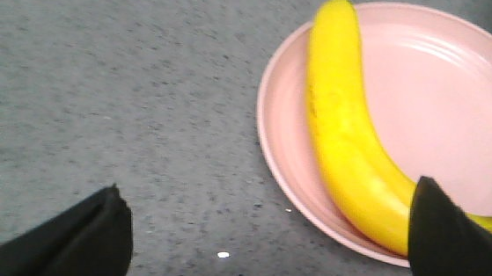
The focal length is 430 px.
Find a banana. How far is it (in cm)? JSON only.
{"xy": [370, 190], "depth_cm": 23.2}
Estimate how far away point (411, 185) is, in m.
0.238
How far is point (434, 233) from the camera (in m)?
0.096
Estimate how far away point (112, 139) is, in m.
0.284
